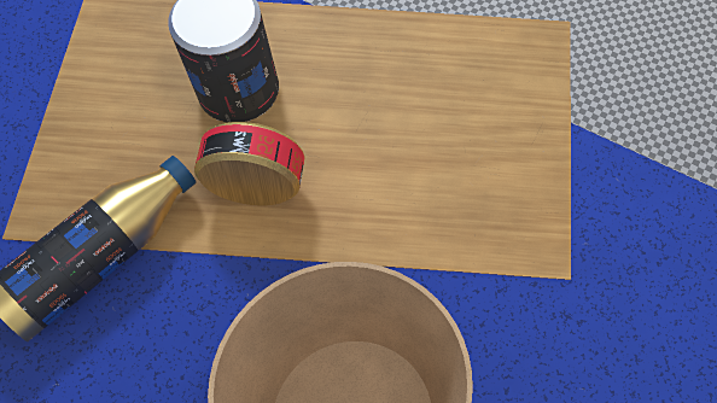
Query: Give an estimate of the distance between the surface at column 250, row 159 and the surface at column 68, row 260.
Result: 15.6 centimetres
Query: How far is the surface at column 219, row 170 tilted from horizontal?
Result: 90 deg
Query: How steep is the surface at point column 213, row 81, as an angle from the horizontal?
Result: 90 deg
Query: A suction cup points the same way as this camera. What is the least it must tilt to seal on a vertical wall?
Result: 63 deg
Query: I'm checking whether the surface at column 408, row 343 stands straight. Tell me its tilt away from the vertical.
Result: 14 deg
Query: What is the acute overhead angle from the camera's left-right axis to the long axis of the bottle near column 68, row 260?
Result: 44 deg
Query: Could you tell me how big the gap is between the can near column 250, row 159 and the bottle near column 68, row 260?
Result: 0.6 centimetres
